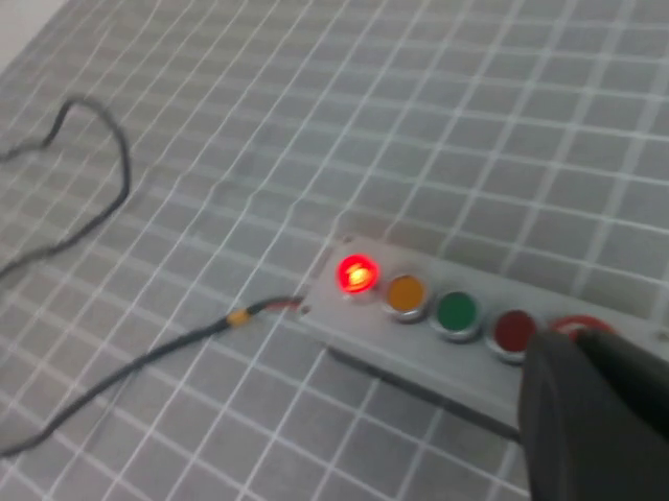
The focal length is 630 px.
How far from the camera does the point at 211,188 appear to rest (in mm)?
617

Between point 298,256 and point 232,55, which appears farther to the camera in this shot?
point 232,55

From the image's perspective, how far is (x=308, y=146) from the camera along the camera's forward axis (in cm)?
59.9

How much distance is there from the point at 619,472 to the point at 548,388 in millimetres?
29

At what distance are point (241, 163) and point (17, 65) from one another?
520 mm

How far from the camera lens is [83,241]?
644 mm

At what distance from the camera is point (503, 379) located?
33.3 cm

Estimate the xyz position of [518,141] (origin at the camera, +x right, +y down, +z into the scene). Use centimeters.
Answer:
(15.4, -9.3, 50.6)

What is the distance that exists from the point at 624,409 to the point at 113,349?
512mm

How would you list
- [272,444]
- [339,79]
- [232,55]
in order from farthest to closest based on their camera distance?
[232,55], [339,79], [272,444]

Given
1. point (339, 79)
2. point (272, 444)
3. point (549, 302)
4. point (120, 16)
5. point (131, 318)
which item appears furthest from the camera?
point (120, 16)

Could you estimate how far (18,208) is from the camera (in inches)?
28.19

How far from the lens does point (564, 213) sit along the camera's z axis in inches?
17.85

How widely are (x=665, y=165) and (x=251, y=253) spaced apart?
1.063 feet

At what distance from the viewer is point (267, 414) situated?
0.449 metres

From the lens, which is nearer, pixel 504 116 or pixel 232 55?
pixel 504 116

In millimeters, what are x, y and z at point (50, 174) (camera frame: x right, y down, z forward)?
(-317, -96, 732)

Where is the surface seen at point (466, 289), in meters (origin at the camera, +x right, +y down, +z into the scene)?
(0.081, 0.018, 0.362)

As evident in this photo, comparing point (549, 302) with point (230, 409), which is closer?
point (549, 302)

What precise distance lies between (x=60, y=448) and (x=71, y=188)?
0.311 meters

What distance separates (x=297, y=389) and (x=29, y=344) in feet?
0.938

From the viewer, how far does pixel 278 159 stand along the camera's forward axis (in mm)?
604

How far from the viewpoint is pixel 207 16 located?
0.807 meters
